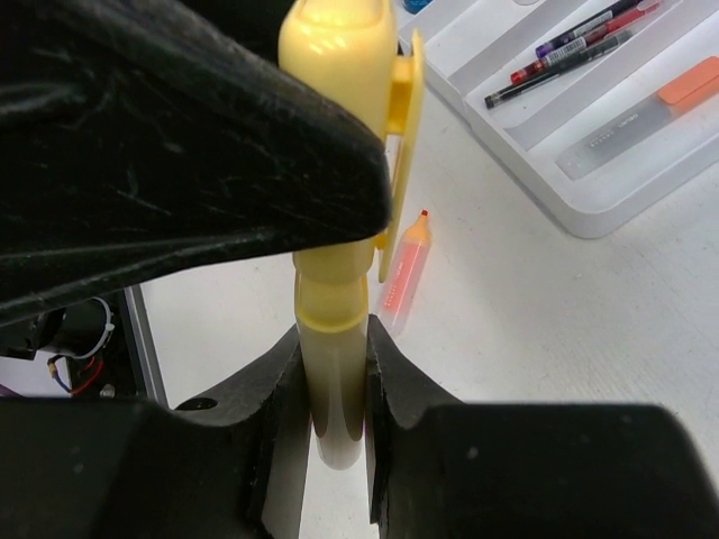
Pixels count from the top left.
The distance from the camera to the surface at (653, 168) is 298 millimetres.
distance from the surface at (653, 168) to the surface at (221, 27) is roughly 322 millimetres
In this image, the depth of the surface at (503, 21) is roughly 384 millimetres.
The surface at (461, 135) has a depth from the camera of 370 millimetres.
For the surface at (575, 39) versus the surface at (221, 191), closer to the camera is the surface at (221, 191).
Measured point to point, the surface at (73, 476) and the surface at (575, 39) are 413 millimetres apart.
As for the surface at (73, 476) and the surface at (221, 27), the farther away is the surface at (221, 27).
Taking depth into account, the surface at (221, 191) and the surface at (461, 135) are 349 millimetres apart.
